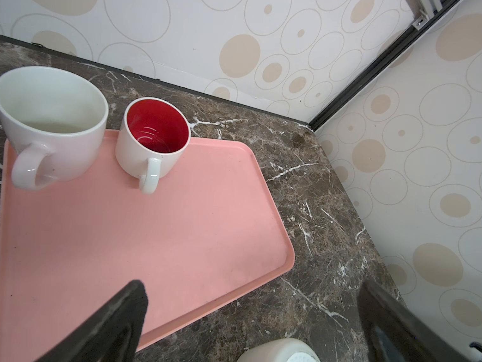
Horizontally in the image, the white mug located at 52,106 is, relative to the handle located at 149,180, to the left.
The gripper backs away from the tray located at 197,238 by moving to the right.
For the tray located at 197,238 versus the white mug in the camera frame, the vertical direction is down.
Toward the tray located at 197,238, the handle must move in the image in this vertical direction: down.
